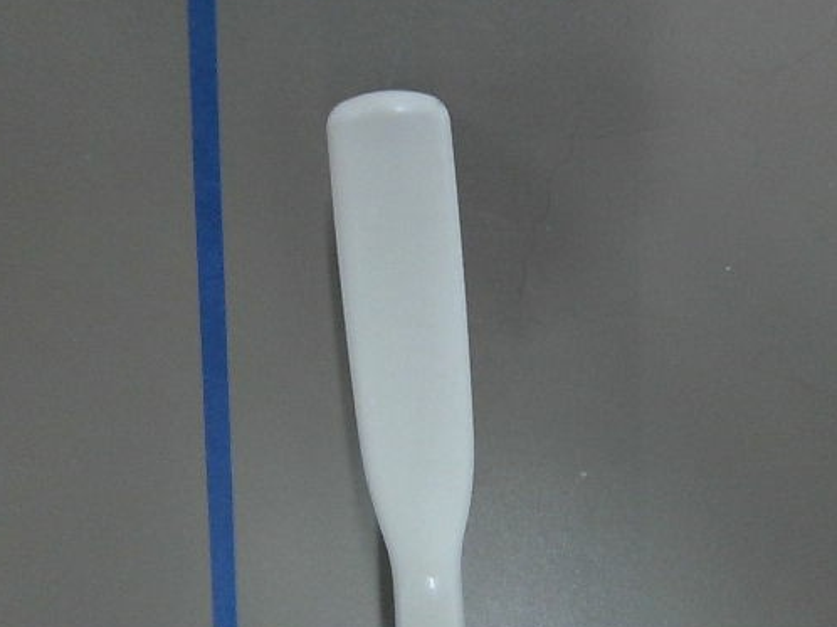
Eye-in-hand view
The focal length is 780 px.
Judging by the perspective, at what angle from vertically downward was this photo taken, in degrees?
9
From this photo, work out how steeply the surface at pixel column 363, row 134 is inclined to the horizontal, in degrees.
1
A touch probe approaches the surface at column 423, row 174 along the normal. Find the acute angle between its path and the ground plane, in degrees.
70
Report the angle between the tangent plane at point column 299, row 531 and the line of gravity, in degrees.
90
